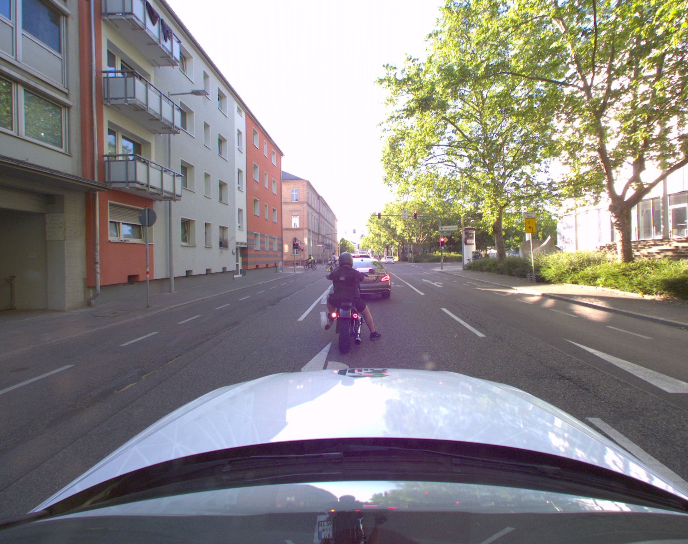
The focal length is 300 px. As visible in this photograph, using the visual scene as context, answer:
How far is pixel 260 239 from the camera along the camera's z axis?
25395mm

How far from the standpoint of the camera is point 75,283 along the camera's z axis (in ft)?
31.3

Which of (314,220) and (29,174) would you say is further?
(314,220)

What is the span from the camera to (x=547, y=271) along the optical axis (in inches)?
539

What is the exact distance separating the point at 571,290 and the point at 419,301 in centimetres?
622

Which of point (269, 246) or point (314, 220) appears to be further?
point (314, 220)

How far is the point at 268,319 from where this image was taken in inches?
301

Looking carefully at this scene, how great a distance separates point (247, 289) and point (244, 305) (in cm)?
528

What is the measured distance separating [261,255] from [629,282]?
2287 cm

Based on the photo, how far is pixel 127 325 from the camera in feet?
25.8

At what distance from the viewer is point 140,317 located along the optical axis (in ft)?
29.4

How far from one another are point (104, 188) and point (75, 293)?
128 inches

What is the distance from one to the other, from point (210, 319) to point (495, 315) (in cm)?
736

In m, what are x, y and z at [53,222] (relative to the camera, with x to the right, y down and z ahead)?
(-8.53, -1.47, 9.30)

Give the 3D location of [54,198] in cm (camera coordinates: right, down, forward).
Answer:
(-857, -219, 932)

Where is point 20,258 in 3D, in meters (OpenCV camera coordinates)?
(-9.70, -0.43, 9.61)

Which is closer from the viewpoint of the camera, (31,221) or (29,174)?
(29,174)

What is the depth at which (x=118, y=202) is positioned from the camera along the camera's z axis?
10892mm

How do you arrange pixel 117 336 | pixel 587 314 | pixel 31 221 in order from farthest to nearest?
pixel 31 221 → pixel 587 314 → pixel 117 336

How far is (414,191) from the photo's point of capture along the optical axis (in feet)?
75.9

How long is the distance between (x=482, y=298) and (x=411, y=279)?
8.26 m

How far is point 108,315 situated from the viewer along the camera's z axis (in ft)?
29.4

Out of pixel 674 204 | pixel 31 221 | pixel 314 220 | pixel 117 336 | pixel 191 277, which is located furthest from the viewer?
pixel 314 220
